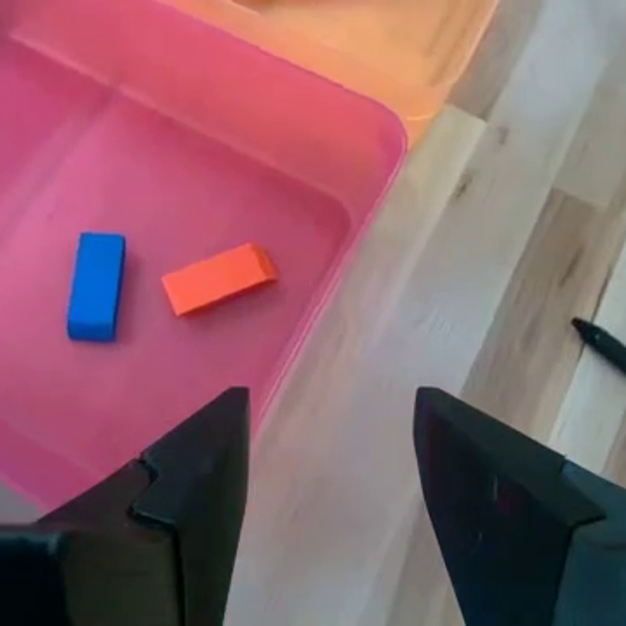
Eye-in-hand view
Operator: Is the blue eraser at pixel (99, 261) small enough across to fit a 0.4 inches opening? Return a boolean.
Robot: False
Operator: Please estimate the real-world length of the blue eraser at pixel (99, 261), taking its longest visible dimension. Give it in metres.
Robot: 0.050
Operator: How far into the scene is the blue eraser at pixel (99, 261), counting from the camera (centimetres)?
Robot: 25.7
